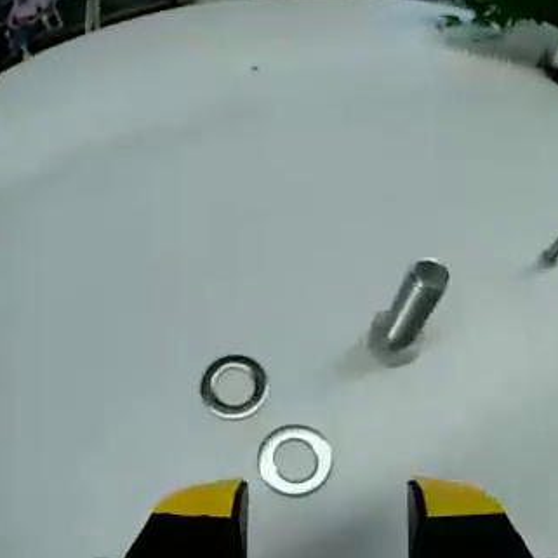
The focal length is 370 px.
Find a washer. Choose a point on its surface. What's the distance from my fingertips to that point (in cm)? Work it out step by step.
Where the fingertips would meet: at (316, 463), depth ~ 12.4 cm
Washer: at (289, 433), depth ~ 18.1 cm
Ahead = object depth - fingertip depth = 18.1 - 12.4 = 5.7 cm
Right of the fingertips ~ -1.5 cm
Down from the fingertips ~ 0.7 cm
Straight-line distance = sqrt(ahead**2 + right**2 + down**2) = sqrt(5.7**2 + (-1.5)**2 + 0.7**2) = 5.9 cm
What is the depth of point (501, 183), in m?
0.31
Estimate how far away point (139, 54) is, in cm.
42.8
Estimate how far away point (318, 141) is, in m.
0.30
